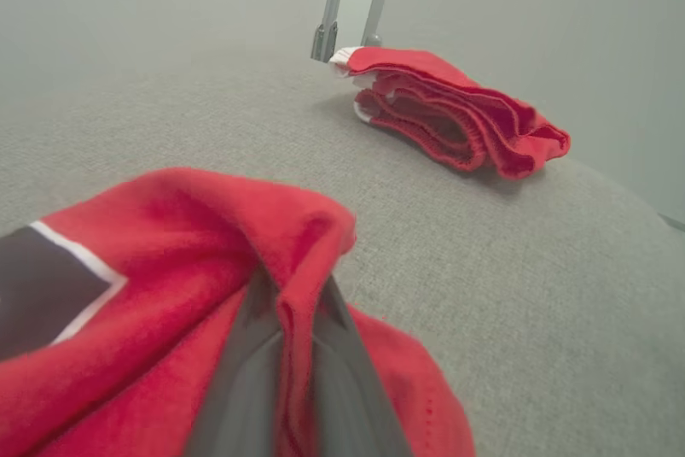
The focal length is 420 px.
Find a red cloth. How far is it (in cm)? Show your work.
Position in the image: (461, 119)
Opposite edges: (335, 55), (544, 164)
Span in the image = sqrt((544 - 335)**2 + (164 - 55)**2) = 236 px
Real span ~ 16.2 cm
Depth = focal length * real span / span in the image = 420 * 16.2 / 236 = 28.8 cm
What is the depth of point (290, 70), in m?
0.408
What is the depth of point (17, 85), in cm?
54.9
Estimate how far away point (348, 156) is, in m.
0.286
